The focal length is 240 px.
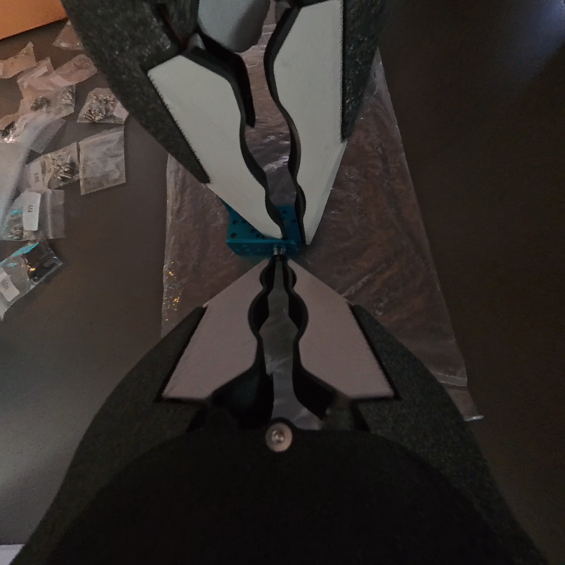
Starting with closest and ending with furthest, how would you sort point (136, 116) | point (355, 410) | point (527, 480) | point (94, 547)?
1. point (94, 547)
2. point (355, 410)
3. point (136, 116)
4. point (527, 480)

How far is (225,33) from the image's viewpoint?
0.290ft

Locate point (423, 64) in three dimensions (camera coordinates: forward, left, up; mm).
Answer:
(180, -106, 165)

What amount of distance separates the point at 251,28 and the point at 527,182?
179 mm

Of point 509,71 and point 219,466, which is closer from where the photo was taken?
point 219,466

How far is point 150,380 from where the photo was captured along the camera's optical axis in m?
0.067

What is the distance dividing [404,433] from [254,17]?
141 millimetres

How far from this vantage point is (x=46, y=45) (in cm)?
24.9

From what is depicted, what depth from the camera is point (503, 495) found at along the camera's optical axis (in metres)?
0.117

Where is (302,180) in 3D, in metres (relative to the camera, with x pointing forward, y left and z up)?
(0.112, -0.009, 0.048)

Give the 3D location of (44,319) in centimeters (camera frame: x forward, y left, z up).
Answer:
(17.5, 17.5, -2.7)

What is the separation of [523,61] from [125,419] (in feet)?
0.995

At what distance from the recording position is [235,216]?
155 mm

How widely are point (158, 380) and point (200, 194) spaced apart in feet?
0.493

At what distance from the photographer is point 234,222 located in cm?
15.5

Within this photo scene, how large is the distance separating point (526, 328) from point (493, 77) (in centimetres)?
17.6

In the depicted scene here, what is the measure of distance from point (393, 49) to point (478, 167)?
0.119 m

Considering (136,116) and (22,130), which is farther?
(22,130)

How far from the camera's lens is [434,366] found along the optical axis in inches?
5.26

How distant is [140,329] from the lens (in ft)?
0.534

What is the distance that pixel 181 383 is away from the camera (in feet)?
0.218

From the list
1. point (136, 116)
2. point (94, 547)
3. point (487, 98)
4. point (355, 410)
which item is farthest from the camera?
point (487, 98)
